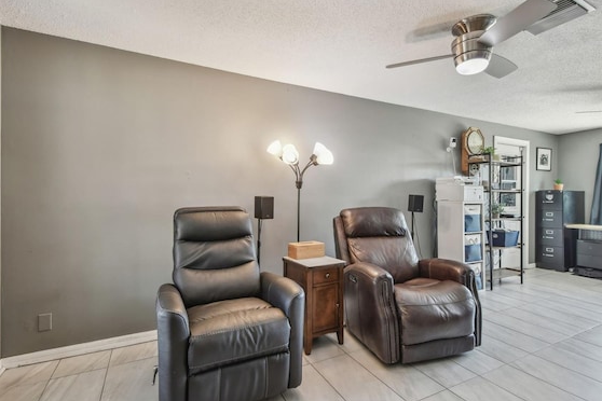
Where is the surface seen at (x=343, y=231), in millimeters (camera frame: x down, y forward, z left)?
(289, 2835, -406)

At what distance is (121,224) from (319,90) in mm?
2351

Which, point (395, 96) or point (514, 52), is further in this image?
point (395, 96)

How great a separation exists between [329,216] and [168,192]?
1667mm

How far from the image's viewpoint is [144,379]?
205 cm

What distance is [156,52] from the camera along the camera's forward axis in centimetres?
254

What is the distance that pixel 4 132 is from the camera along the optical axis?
2.20 metres

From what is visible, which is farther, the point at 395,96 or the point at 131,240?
the point at 395,96

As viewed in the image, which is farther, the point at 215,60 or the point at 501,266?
the point at 501,266

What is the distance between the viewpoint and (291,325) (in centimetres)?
180

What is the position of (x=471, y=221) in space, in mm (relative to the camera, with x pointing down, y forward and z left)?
(268, 3803, -2188)

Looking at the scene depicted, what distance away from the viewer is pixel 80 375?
2.11 meters

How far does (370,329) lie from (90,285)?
221 centimetres

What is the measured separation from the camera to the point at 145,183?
2.59 m

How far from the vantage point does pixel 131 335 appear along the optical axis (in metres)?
2.53

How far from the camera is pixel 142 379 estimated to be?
2.05 meters

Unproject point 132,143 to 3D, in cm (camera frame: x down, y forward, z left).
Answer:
(-47, 255, 139)

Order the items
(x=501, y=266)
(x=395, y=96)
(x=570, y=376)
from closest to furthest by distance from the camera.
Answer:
(x=570, y=376), (x=395, y=96), (x=501, y=266)

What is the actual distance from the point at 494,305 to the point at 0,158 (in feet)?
15.5

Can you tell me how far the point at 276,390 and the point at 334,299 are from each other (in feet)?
2.96

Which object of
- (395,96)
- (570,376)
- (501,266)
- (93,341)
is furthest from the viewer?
(501,266)

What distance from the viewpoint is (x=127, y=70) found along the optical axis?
2537 mm

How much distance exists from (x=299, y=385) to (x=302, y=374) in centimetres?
18
